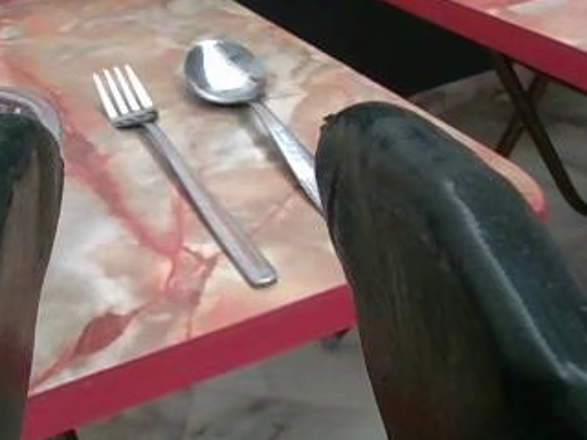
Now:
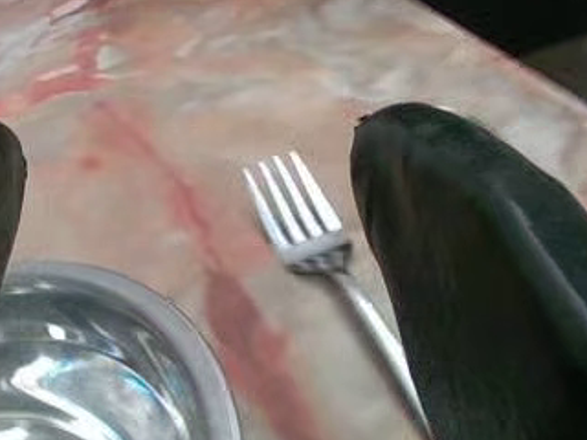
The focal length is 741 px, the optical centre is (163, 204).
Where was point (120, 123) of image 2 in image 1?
[14, 67]
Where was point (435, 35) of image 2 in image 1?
[240, 16]
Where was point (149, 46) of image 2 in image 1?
[40, 27]
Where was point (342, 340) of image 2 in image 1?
[140, 150]
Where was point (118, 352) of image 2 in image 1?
hidden
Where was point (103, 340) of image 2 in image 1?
out of view
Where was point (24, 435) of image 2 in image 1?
out of view
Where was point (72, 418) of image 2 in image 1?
out of view
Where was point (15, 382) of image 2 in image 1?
out of view
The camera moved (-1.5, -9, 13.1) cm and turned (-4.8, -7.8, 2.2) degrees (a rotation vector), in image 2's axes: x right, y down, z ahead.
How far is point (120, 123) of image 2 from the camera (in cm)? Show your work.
In image 1: (14, 67)
Lens distortion: small
With the camera's turn undone = (14, 67) rotated by (4.8, 7.8, -2.2) degrees = (109, 9)
Disparity in y = 9 - 123 = -114 px
Pixels from centre = 9 - 204 = -195 px
Depth = (focal length * move down - pixels from centre * move ahead) / disparity = (741 * (-9) - (-195) * 13.1) / (-114) = (-6669 - (-2554.5)) / (-114) = -4114.5 / (-114) = 36.1 cm
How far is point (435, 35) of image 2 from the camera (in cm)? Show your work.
In image 1: (240, 16)
Lens distortion: small
With the camera's turn undone = (240, 16) rotated by (4.8, 7.8, -2.2) degrees = (339, -62)
Disparity in y = -62 - 35 = -97 px
Pixels from centre = -62 - 204 = -266 px
Depth = (focal length * move down - pixels from centre * move ahead) / disparity = (741 * (-9) - (-266) * 13.1) / (-97) = (-6669 - (-3484.6)) / (-97) = -3184.4 / (-97) = 32.8 cm
